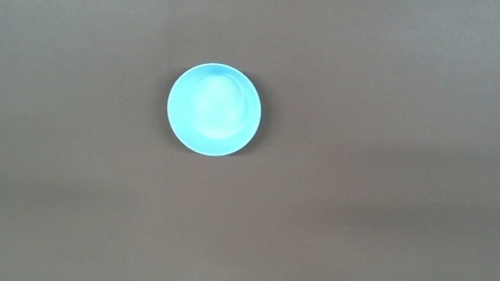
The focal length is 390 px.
I'm about to grab the blue bowl seen at x=214, y=110. How wide is it, in meters?
That'd be about 0.123 m.
the depth at the blue bowl seen at x=214, y=110, in meters?
0.543 m or so.
